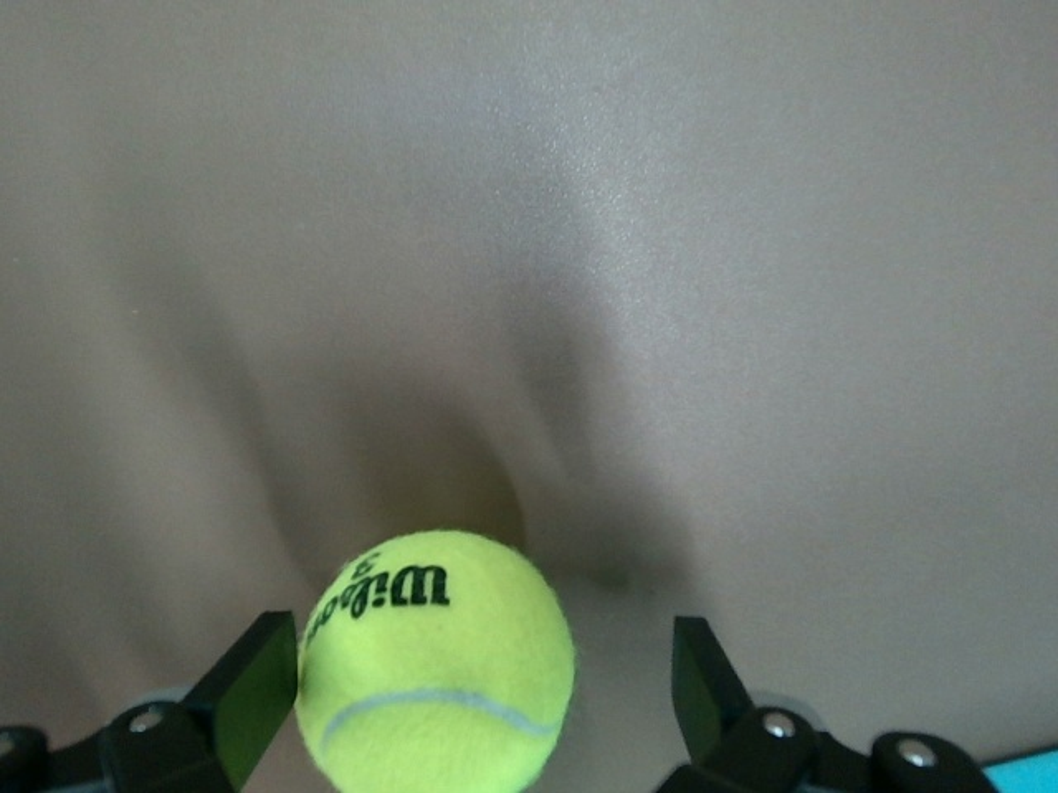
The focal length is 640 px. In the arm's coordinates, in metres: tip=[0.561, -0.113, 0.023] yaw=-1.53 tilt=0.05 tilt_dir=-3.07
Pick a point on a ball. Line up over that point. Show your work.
Ball: pixel (437, 658)
Going straight down, the gripper lands at: (490, 631)
Error right in the picture ≈ -0.010 m
Error up in the picture ≈ 0.010 m (as if seen from straight overhead; perspective puts the point's pixel below the landing spot)
Picture right, in the arm's axes = (cos(yaw), sin(yaw)) = (cos(-1.53), sin(-1.53)) = (0.041, -0.999)
Picture up, in the arm's axes = (-sin(yaw), cos(yaw)) = (0.999, 0.041)
Move = error right × picture right + error up × picture up = -0.010 × (0.041, -0.999) + 0.010 × (0.999, 0.041) = (0.010, 0.010) m
Target = tip + move = (0.561, -0.113) + (0.010, 0.010) = (0.571, -0.103) m
Distance to move = √(0.010² + 0.010²) = 0.014 m
Lined up before the move (within 0.02 m)? 0.014 < 0.02, so yes
